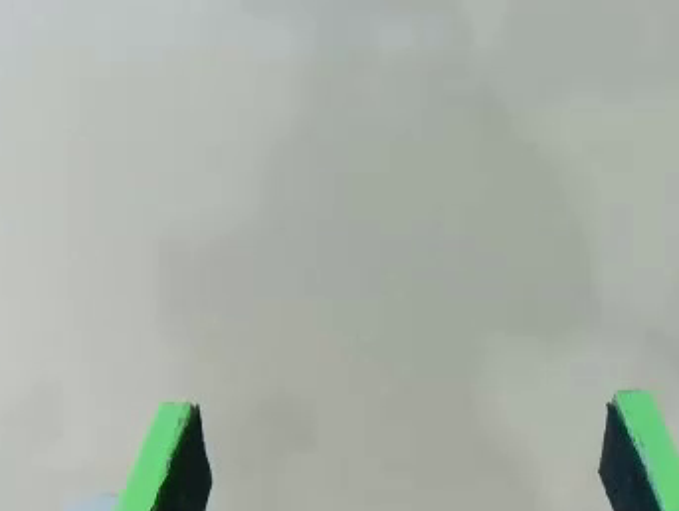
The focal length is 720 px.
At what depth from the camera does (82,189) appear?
281mm

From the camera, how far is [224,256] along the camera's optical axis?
266mm

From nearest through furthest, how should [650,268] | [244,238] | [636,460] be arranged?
[636,460] → [650,268] → [244,238]

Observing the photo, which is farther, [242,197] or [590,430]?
[242,197]

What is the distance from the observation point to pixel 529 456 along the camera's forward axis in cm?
23.9

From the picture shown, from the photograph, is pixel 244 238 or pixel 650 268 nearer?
pixel 650 268

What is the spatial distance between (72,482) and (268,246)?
5.08 inches

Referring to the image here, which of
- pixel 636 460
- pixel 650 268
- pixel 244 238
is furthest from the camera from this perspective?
pixel 244 238

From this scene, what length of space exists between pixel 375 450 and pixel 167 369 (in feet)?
0.276

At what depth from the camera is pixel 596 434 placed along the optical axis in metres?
0.235

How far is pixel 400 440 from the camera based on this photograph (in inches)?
9.80

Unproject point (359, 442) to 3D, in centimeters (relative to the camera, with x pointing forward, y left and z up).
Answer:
(25.2, -0.6, -6.7)

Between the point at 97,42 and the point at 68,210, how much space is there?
72 millimetres

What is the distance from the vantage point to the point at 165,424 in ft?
0.423

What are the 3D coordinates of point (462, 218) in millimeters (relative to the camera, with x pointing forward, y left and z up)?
(250, -43, 13)

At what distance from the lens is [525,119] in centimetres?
24.7

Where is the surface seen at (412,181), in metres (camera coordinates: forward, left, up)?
(0.254, -0.026, 0.026)

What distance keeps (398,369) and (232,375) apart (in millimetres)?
62

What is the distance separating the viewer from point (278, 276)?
262 mm

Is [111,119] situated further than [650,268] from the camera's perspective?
Yes

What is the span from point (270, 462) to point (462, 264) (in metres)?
0.101

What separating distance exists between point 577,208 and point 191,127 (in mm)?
148

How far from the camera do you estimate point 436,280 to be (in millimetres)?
250
